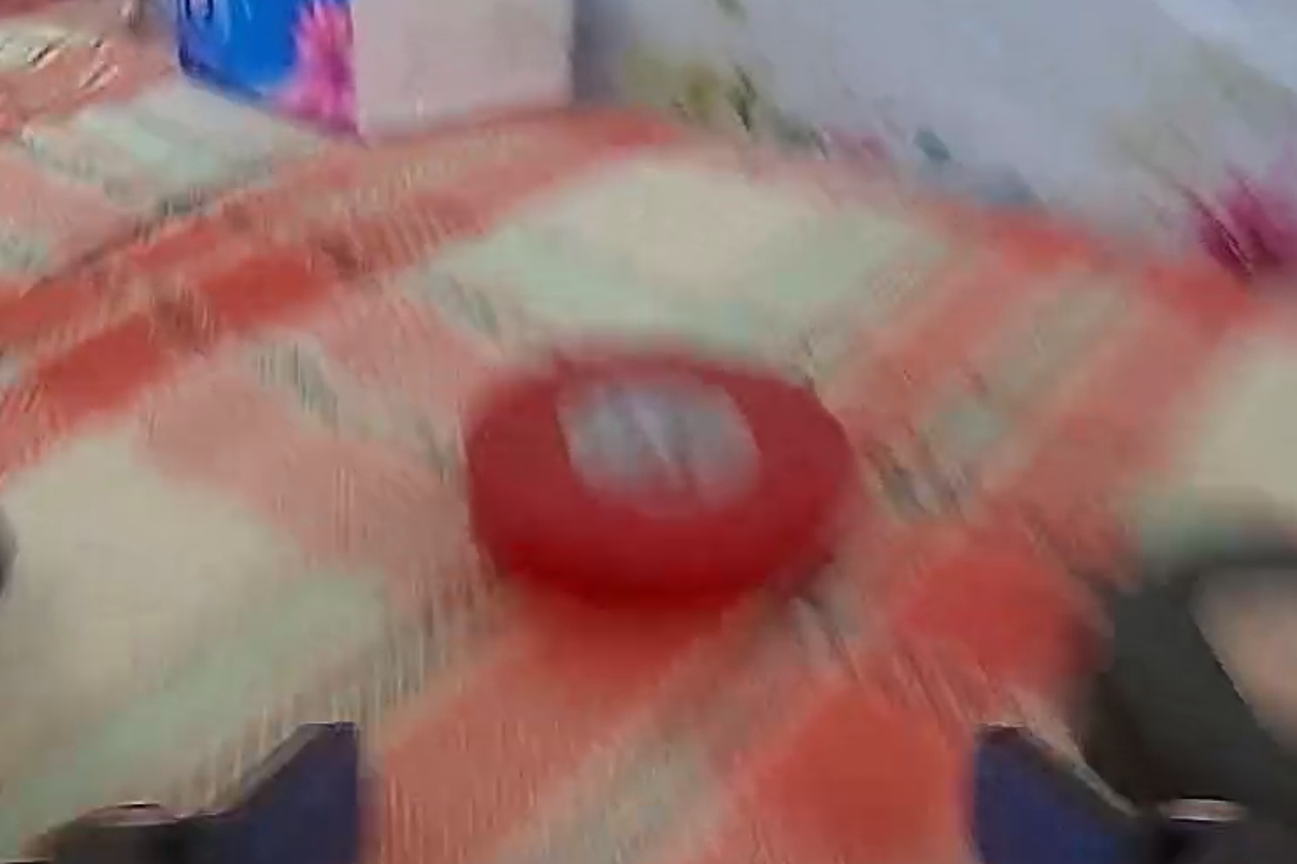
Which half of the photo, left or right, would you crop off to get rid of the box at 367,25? left
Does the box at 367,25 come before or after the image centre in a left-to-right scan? before
